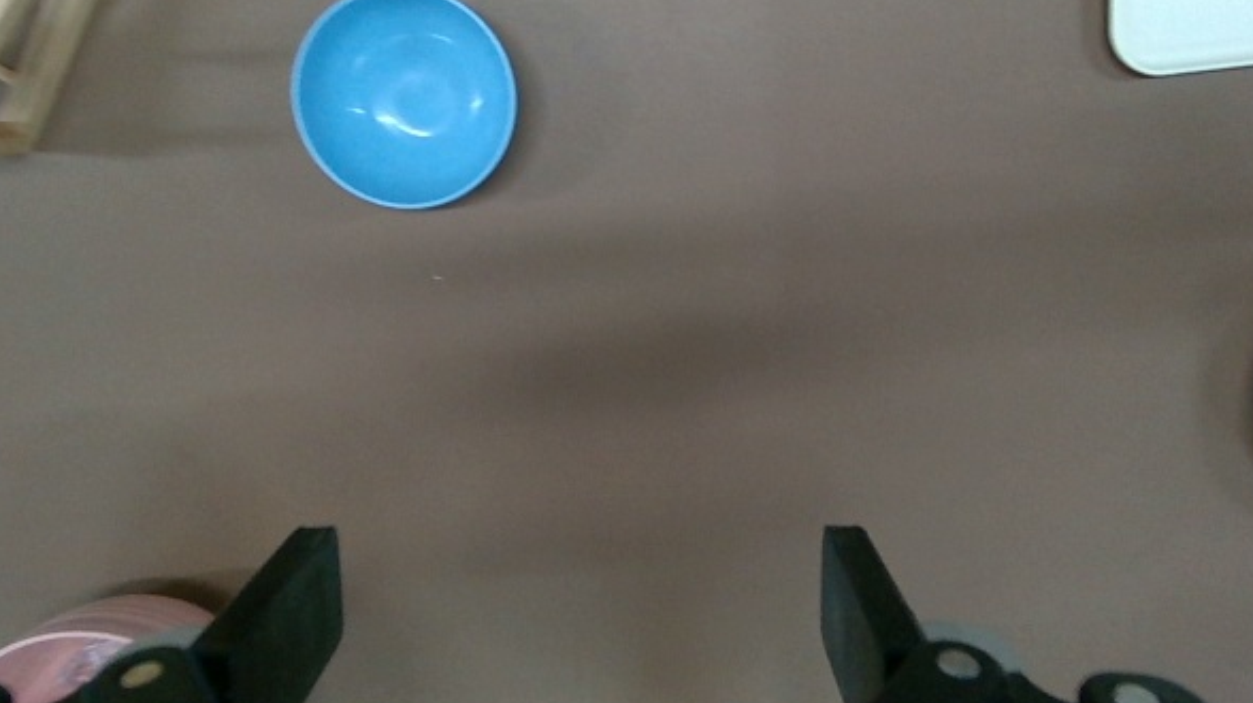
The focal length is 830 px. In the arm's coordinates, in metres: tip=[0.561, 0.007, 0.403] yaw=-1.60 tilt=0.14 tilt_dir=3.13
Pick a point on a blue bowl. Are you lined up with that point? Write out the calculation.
Blue bowl: pixel (403, 79)
Where the gripper would land: (618, 188)
Gap right in the image ~ -0.138 m
Gap up in the image ~ 0.077 m
Image right, in the arm's axes = (cos(yaw), sin(yaw)) = (cos(-1.60), sin(-1.60)) = (-0.029, -1.000)
Image up, in the arm's axes = (-sin(yaw), cos(yaw)) = (1.000, -0.029)
Move = gap right * image right + gap up * image up = -0.138 * (-0.029, -1.000) + 0.077 * (1.000, -0.029) = (0.081, 0.136) m
Goal = tip + move = (0.561, 0.007) + (0.081, 0.136) = (0.642, 0.143) m
Length of the move = sqrt(0.081**2 + 0.136**2) = 0.158 m
Lined up (within 0.02 m)? 0.158 >= 0.02, so no
